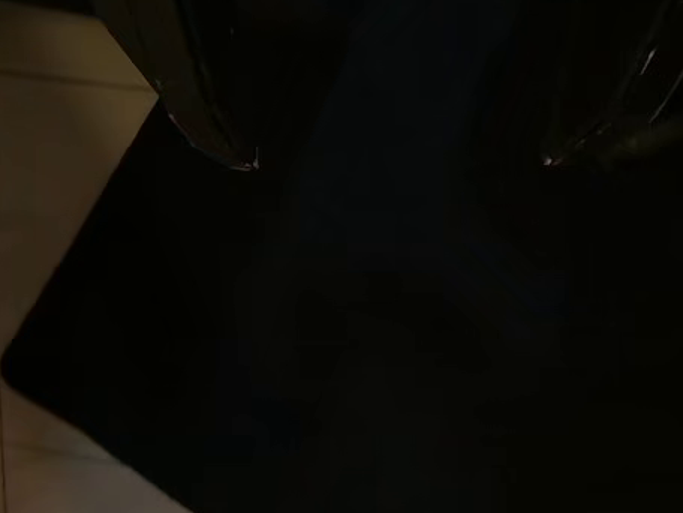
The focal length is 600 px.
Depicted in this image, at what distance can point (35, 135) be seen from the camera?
2.925 ft

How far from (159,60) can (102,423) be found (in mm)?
1089

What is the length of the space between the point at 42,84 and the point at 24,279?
31.1 cm

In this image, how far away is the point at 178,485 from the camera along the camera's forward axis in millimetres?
1053

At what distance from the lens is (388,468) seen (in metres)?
0.923

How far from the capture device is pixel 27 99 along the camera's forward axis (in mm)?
883

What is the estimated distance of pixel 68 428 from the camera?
106.1 cm

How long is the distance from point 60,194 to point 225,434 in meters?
0.456

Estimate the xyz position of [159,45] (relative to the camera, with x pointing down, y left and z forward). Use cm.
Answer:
(-2.6, 2.3, 7.4)

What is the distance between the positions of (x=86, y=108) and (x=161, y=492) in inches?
25.23

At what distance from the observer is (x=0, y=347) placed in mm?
1027

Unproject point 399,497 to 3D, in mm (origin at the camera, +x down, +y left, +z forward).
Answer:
(371, -90, 941)

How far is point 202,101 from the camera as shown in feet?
0.274

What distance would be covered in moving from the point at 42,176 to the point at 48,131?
6.9 cm

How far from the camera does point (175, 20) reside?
2.78 inches

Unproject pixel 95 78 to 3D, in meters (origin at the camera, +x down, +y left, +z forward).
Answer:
(-0.255, 0.354, 0.854)

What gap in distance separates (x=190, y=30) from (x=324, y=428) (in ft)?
2.952

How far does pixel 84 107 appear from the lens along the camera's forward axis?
867 millimetres
